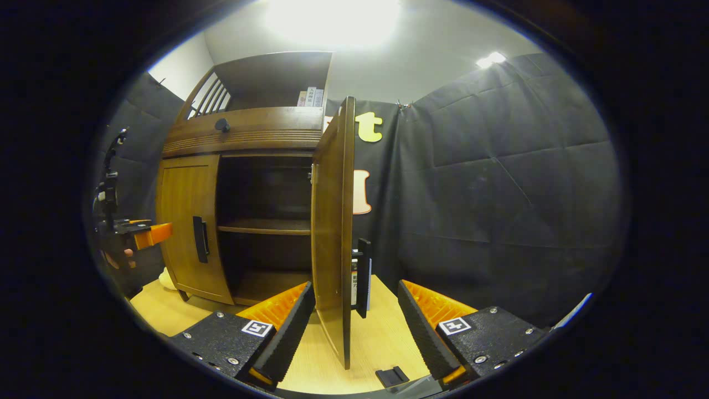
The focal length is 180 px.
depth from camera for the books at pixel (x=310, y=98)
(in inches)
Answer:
25.7
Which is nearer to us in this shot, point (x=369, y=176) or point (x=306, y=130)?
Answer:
point (x=306, y=130)
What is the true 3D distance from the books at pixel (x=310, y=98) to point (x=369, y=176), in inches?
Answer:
26.1
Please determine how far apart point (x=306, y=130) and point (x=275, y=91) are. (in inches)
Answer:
23.4
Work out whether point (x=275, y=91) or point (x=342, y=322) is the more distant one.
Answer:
point (x=275, y=91)
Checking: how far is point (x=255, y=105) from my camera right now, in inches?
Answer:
26.3
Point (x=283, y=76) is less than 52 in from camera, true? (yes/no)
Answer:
Yes.
